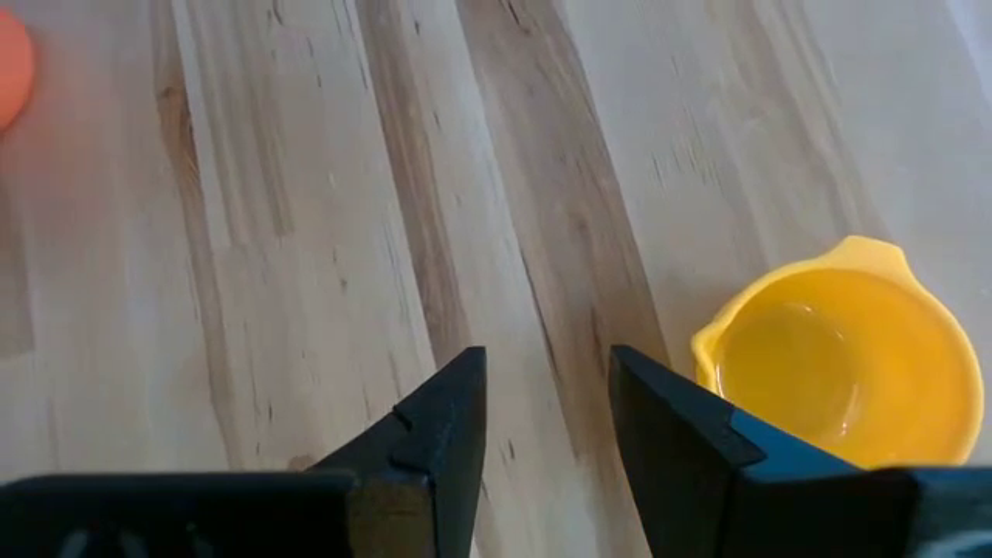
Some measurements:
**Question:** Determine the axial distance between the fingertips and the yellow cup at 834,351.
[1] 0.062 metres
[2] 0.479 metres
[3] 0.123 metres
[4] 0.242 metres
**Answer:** 1

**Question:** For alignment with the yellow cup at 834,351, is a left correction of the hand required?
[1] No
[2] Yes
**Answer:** 1

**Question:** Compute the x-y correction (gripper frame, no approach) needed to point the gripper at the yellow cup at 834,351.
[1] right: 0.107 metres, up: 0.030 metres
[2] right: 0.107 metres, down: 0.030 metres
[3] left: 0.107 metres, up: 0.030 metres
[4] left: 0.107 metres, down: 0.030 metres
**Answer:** 2

